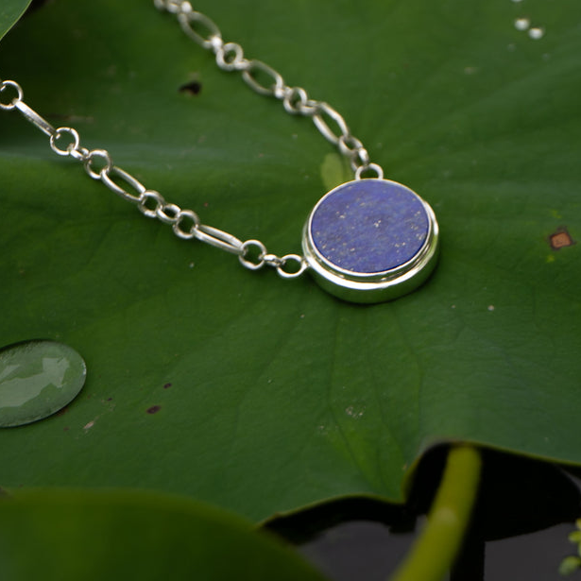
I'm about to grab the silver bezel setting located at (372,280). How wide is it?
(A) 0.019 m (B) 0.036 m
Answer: (A) 0.019 m
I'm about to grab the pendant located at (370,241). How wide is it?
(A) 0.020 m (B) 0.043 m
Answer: (A) 0.020 m
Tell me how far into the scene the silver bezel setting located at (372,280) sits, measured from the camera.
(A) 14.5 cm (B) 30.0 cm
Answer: (A) 14.5 cm
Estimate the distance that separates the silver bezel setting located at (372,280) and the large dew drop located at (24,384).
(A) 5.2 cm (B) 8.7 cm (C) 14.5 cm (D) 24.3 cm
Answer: (A) 5.2 cm
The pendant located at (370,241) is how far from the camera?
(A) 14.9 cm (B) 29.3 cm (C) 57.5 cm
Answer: (A) 14.9 cm
